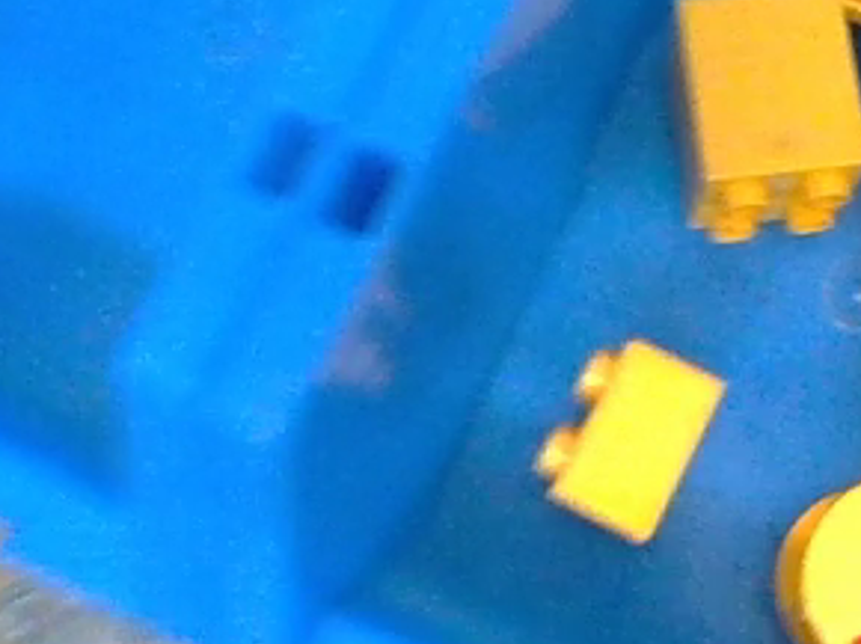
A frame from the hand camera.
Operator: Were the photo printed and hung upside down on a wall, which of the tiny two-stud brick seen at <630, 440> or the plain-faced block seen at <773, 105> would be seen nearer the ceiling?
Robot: the tiny two-stud brick
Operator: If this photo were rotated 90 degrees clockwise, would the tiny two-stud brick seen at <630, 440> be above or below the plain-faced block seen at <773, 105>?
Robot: above
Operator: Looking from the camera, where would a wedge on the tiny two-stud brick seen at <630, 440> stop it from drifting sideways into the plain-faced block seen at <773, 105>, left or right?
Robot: right
